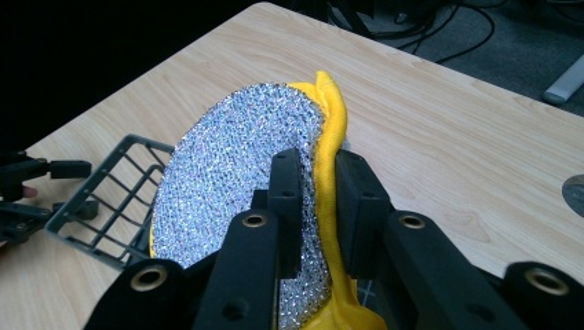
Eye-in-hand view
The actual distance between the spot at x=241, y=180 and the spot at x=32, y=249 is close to 34.2 cm.
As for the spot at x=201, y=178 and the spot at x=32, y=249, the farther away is the spot at x=32, y=249.
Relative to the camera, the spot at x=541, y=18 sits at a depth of 133.7 cm.
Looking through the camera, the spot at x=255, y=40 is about 47.7 cm away.
